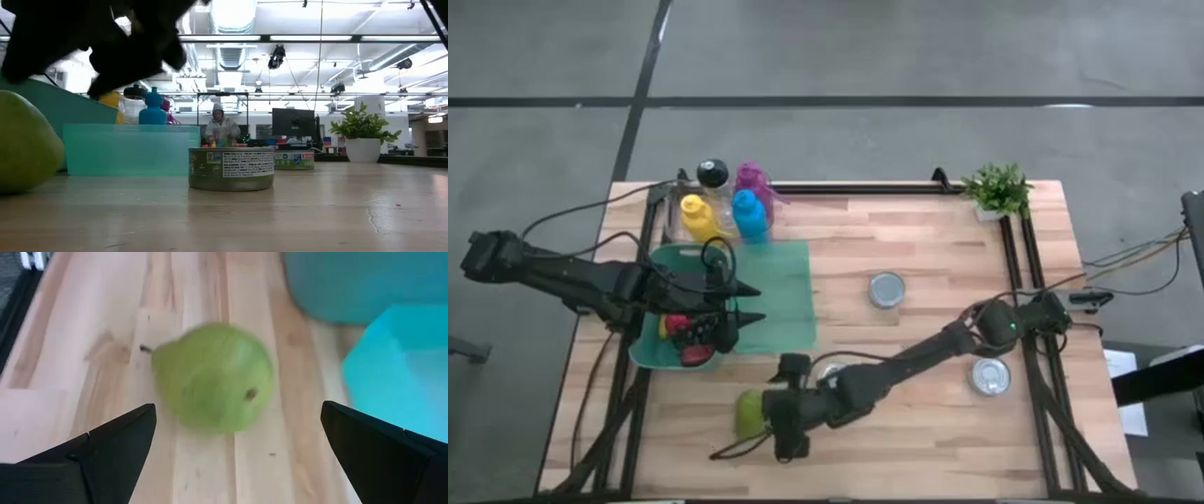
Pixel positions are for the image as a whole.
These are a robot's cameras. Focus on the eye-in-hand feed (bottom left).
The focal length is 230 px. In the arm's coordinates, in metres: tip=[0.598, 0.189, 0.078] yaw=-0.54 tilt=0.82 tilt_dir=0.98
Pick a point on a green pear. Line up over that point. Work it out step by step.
Green pear: at (213, 378)
Going straight down, the gripper lands at: (230, 444)
Error right in the image ≈ -0.014 m
Error up in the image ≈ 0.031 m
Image right, in the arm's axes = (cos(yaw), sin(yaw)) = (cos(-0.54), sin(-0.54)) = (0.858, -0.514)
Image up, in the arm's axes = (-sin(yaw), cos(yaw)) = (0.514, 0.858)
Move = error right · image right + error up · image up = -0.014 · (0.858, -0.514) + 0.031 · (0.514, 0.858) = (0.004, 0.034) m
Goal = tip + move = (0.598, 0.189) + (0.004, 0.034) = (0.602, 0.223) m
Distance to move = √(0.004² + 0.034²) = 0.034 m
Lined up to begin with (within 0.02 m)? 0.034 ≥ 0.02, so no
